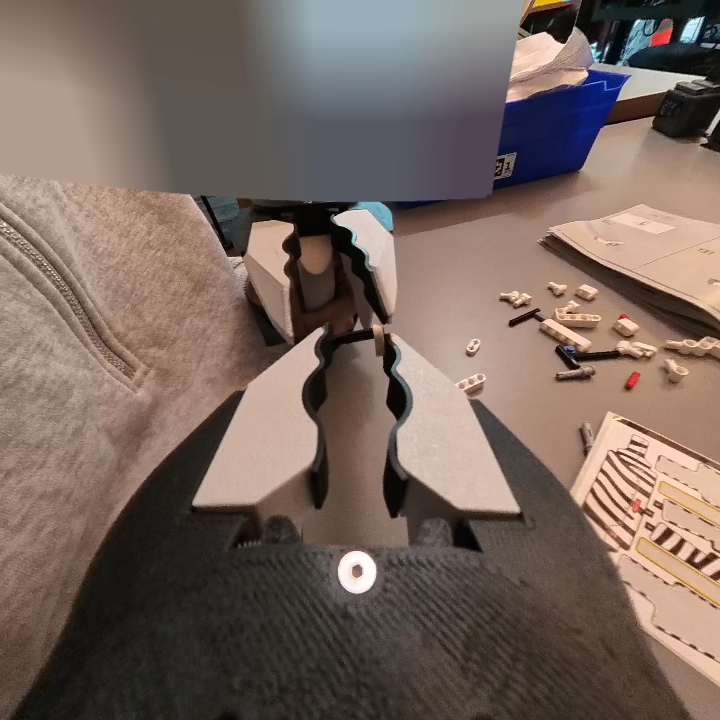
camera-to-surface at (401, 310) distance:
11.9 inches.
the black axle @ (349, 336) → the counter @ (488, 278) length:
9.0 inches.
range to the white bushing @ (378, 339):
5.4 inches.
